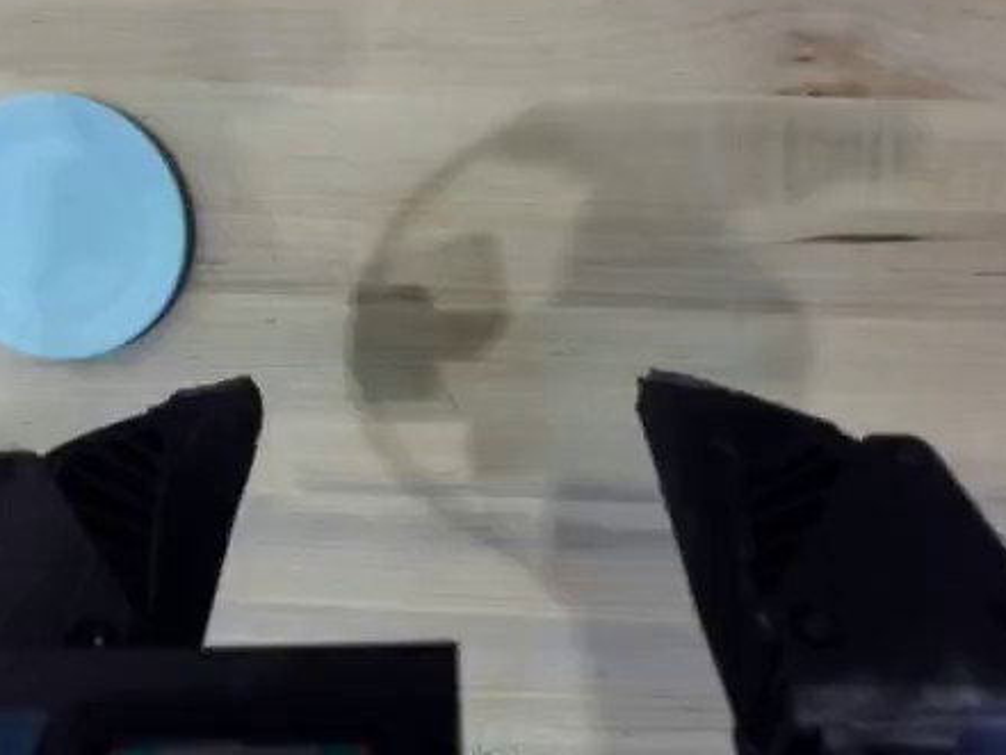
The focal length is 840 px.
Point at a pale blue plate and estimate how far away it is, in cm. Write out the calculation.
Location: (58, 224)
Endpoints: (58, 94), (58, 359)
Span in the image = 359 − 94 = 265 px
Real span ≈ 11.4 cm
Depth = focal length × real span ÷ span in the image = 840 × 11.4 ÷ 265 = 36.1 cm
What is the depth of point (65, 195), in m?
0.360
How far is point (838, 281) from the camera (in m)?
0.358
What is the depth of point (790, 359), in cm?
36.4
